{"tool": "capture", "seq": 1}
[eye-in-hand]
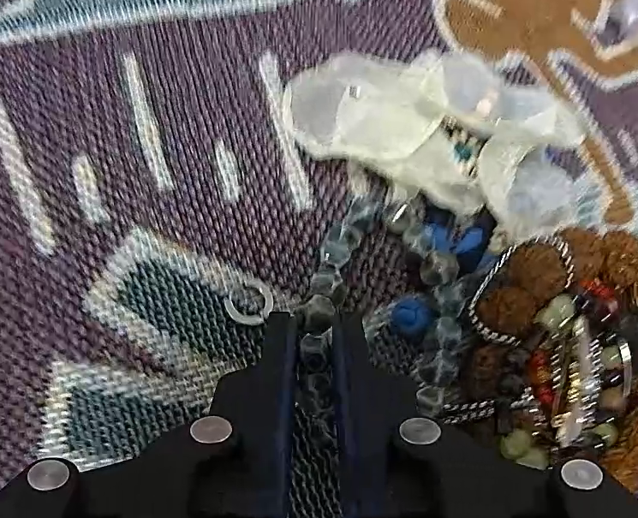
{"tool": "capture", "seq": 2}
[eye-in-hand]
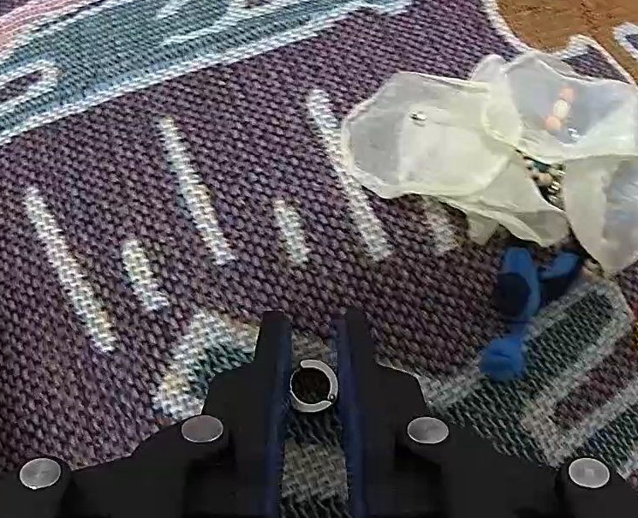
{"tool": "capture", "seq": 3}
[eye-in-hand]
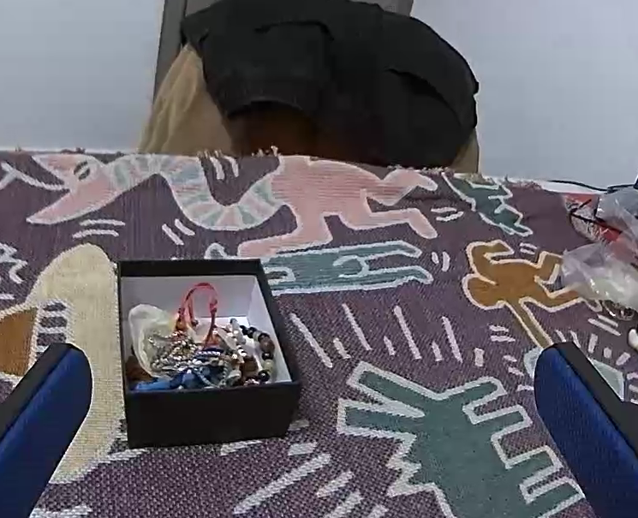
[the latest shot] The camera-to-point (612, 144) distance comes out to 105.6 cm.
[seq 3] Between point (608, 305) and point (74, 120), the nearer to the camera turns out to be point (608, 305).
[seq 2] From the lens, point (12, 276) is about 13.4 cm away.
